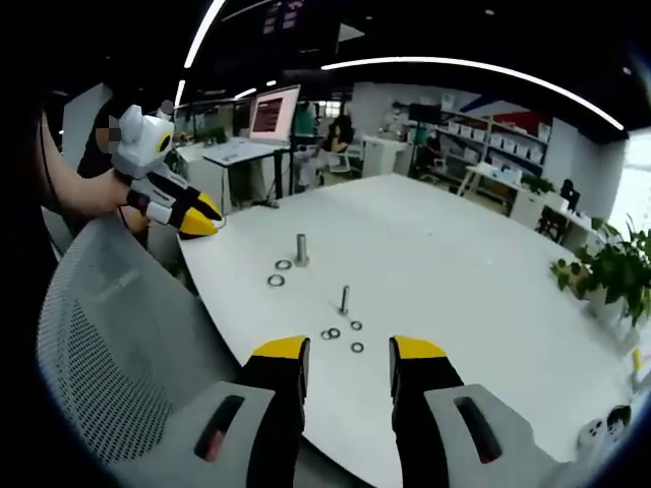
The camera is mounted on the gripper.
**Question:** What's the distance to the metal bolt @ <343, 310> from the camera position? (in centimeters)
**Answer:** 34.2 cm

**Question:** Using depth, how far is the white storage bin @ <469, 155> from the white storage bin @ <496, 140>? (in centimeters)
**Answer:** 83.4 cm

